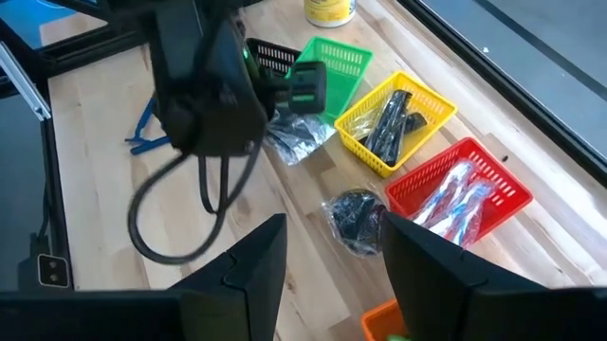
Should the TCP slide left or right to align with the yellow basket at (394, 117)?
right

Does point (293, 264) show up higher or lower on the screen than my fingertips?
lower

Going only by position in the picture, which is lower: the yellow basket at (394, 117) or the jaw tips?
the jaw tips

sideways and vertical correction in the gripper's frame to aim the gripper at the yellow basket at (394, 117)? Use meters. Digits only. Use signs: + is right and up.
[+0.121, -0.035]

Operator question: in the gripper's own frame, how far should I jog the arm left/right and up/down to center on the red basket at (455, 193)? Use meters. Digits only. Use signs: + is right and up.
[+0.176, -0.108]

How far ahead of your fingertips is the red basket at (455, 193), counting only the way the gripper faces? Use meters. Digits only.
0.261

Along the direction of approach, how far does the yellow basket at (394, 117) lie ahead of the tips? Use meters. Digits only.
0.382

